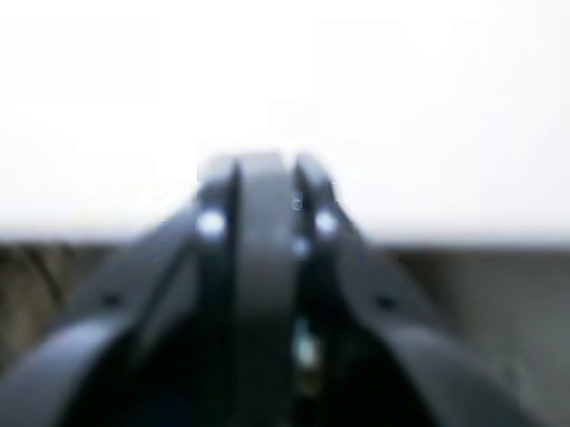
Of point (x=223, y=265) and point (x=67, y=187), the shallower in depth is point (x=223, y=265).
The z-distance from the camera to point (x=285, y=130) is 16cm.
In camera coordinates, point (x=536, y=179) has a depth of 17cm.
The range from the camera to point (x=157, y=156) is 16cm.
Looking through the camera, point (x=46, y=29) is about 16cm away.
